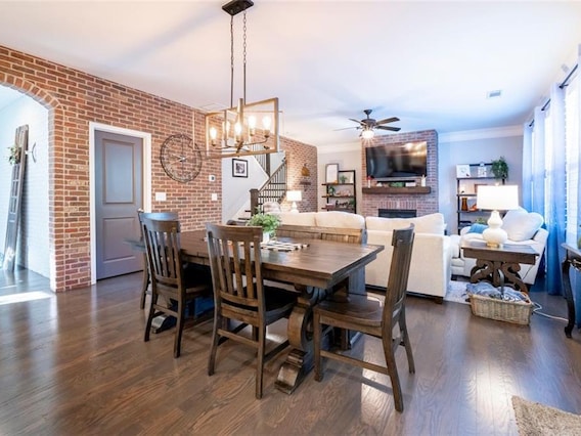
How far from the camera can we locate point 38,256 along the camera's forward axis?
440cm

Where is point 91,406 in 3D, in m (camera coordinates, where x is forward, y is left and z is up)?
(1.68, 1.10, -1.04)

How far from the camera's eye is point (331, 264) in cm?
181

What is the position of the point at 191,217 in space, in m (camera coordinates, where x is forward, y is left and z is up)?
(5.25, 1.69, 0.01)

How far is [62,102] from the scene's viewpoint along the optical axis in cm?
365

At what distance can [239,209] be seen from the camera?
6.54 m

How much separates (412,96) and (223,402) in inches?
186

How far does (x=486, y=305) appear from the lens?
2.92 m

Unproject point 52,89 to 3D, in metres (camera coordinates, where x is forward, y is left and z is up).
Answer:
(3.56, 2.77, 1.49)

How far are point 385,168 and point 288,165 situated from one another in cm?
239

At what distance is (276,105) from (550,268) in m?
3.69

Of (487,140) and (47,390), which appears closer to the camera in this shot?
(47,390)

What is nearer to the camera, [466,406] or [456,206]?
[466,406]

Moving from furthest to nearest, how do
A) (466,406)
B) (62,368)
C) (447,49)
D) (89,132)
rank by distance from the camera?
(89,132) > (447,49) > (62,368) > (466,406)

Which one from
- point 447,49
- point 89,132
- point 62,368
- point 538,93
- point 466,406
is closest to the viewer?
point 466,406

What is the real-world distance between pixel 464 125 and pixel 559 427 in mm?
6404

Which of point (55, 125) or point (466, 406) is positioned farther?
point (55, 125)

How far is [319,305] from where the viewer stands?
1.98 metres

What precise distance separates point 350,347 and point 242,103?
2136 millimetres

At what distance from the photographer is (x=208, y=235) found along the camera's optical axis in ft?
6.20

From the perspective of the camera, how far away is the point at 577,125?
3.16 metres

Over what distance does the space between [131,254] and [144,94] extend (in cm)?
236

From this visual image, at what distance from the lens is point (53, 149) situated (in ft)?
11.9
